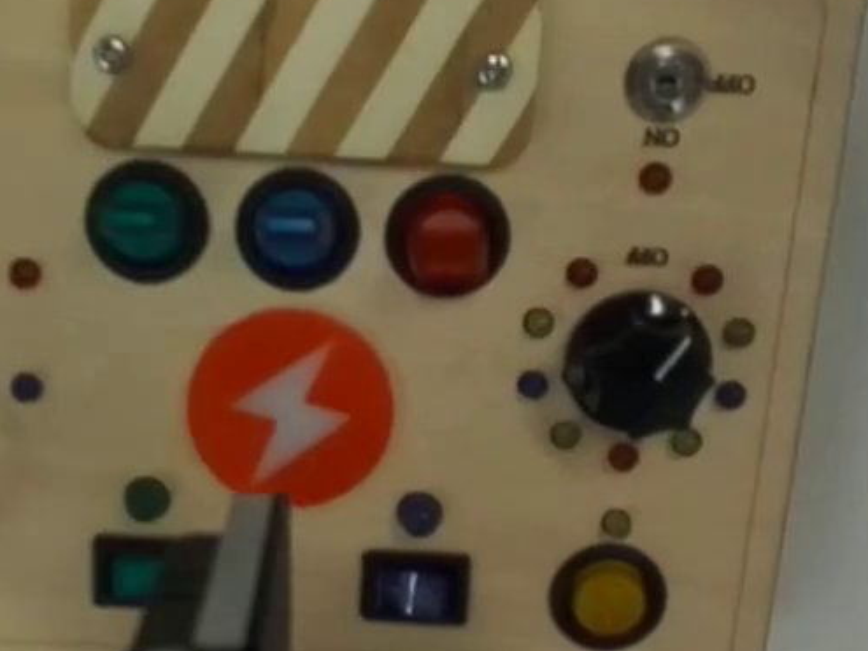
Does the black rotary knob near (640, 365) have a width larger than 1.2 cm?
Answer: yes
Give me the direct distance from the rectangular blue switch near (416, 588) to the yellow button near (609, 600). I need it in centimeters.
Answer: 3.7 cm
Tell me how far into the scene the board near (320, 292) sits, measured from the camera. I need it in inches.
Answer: 9.4 in
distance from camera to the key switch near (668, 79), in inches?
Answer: 8.8 in
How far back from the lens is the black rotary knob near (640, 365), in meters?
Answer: 0.222 m
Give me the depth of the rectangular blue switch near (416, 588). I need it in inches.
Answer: 9.8 in
